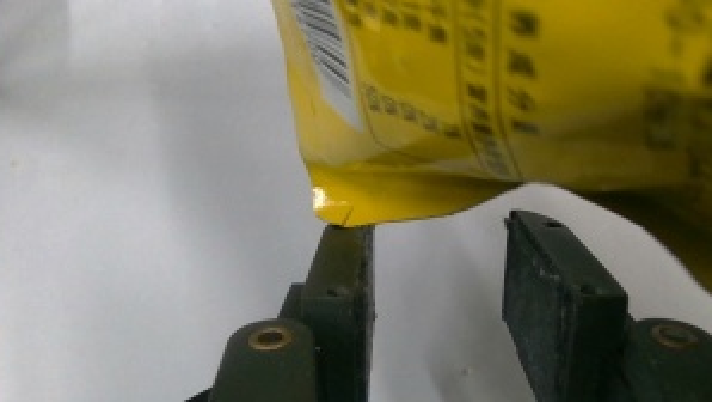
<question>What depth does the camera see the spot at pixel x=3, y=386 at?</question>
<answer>About 141 millimeters.</answer>
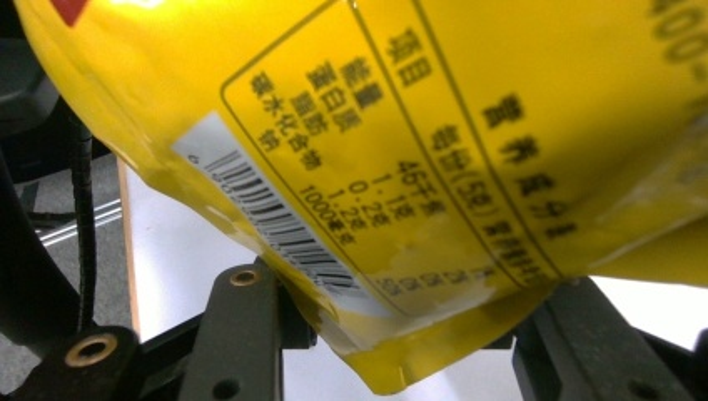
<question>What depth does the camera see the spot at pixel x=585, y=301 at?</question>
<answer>About 65 millimeters.</answer>
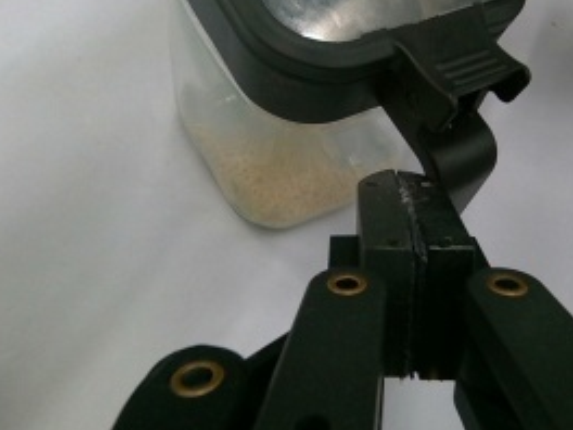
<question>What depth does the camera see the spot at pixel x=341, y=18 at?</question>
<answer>About 93 millimeters.</answer>
